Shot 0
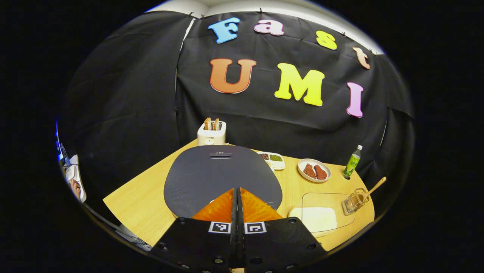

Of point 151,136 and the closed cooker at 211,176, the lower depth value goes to the closed cooker at 211,176.
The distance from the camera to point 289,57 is 60.8 centimetres.
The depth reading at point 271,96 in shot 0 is 74.7 centimetres.
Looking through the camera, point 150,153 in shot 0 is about 70.0 centimetres away.
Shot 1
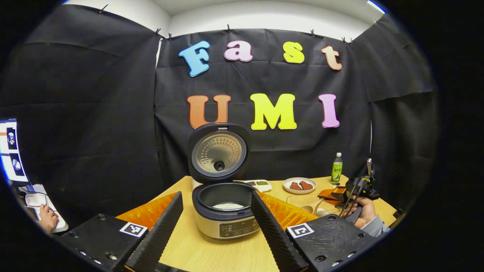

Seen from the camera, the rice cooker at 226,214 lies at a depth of 31.9 centimetres.
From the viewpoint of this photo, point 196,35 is 96.5 centimetres away.
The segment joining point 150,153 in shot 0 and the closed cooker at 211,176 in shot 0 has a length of 80.6 centimetres.
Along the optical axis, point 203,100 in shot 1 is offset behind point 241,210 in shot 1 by 70.6 centimetres.
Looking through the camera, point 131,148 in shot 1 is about 76.6 centimetres away.
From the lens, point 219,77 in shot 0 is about 73.3 centimetres away.
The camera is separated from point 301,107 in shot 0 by 72.2 centimetres.
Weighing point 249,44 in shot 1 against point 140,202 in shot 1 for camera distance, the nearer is point 140,202 in shot 1.
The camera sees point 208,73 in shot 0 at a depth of 72.0 centimetres.
